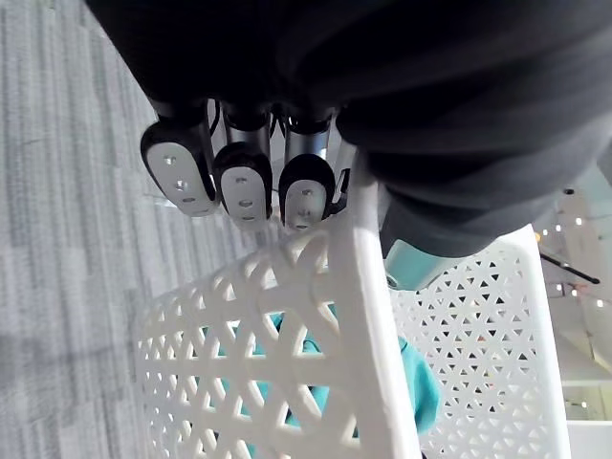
**Question:** How far off is the point at [550, 206] from whoever took this picture (inches)? Roughly is fine. Answer in a sentence.
**Answer:** It's 3 inches away.

**Question:** From this vantage point, how far off is the point at [114, 118] (inches)? Roughly is fine. Answer in a sentence.
**Answer:** The point at [114, 118] sits about 30 inches away.

**Question:** Say whether the point at [336, 199] is located less than 8 inches from the camera that shot this. Write 1 for yes and 0 for no.
**Answer:** 1

